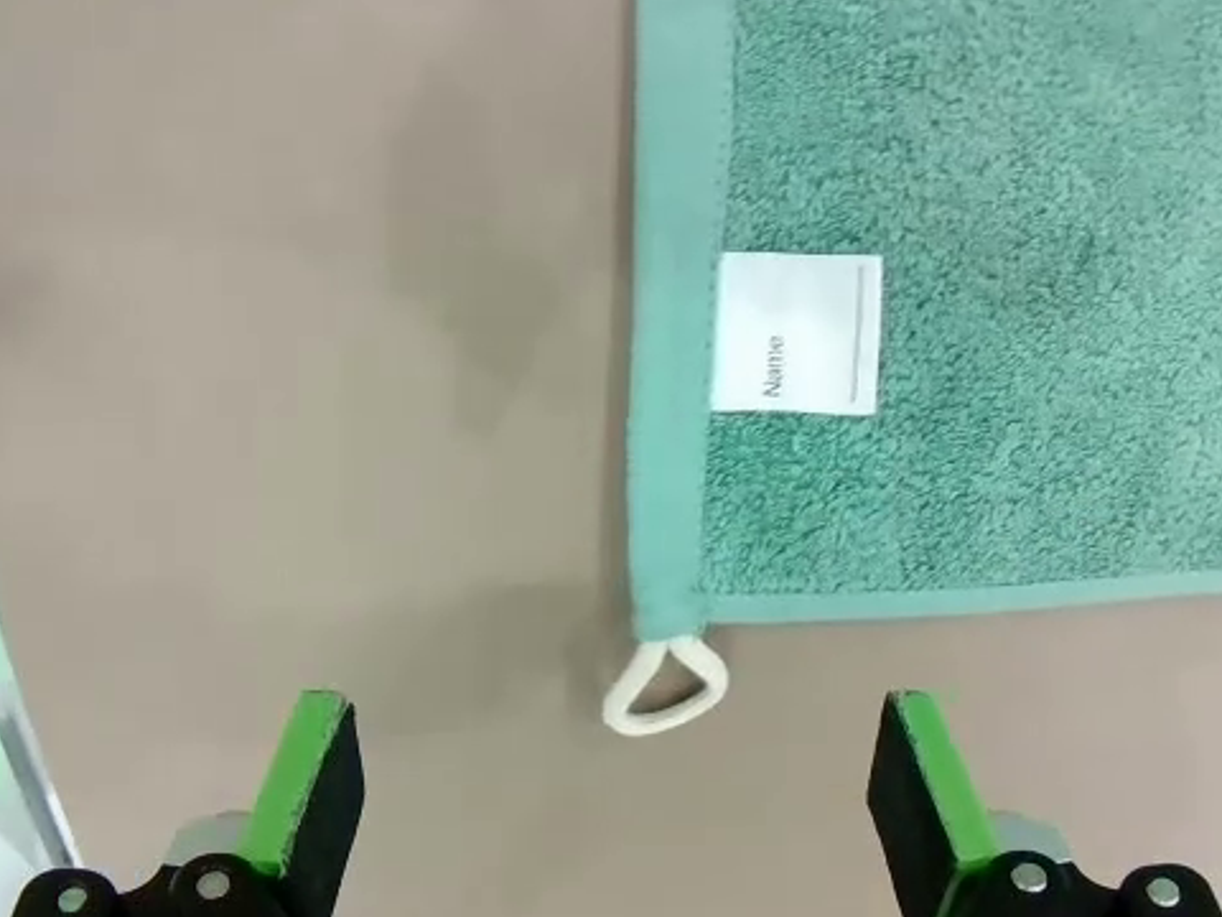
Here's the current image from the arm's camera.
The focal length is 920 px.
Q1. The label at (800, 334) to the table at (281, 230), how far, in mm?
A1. Approx. 103 mm.

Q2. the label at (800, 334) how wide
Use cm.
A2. Approx. 3 cm.

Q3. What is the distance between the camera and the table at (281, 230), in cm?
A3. Approx. 17 cm.

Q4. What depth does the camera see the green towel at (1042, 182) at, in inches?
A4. Approx. 7 in.

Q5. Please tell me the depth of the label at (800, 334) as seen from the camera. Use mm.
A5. Approx. 177 mm.

